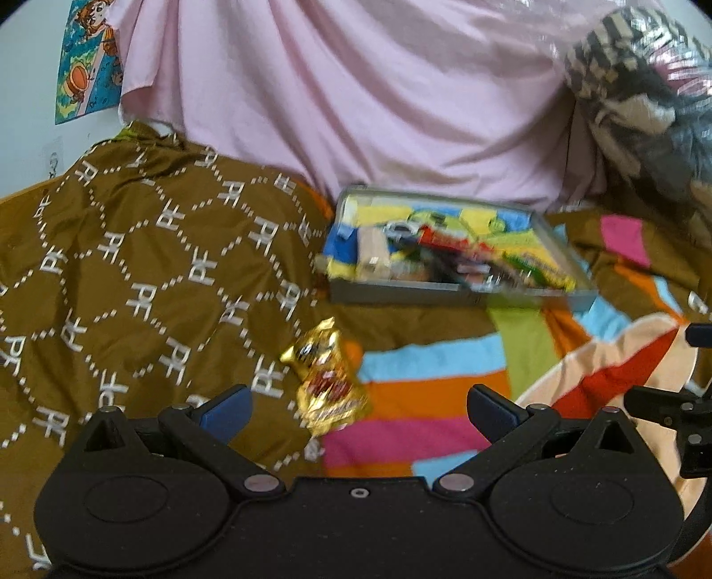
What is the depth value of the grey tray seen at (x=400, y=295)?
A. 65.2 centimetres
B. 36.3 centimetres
B

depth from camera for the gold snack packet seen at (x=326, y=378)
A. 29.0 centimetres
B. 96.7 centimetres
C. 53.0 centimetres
A

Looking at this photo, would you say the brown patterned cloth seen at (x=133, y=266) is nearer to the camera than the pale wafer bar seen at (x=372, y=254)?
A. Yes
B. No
A

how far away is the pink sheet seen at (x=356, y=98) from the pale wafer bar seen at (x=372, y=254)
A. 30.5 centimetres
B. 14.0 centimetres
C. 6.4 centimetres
A

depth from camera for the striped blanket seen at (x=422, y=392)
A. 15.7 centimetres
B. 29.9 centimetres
B

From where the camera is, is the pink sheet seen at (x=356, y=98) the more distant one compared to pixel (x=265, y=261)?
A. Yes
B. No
A

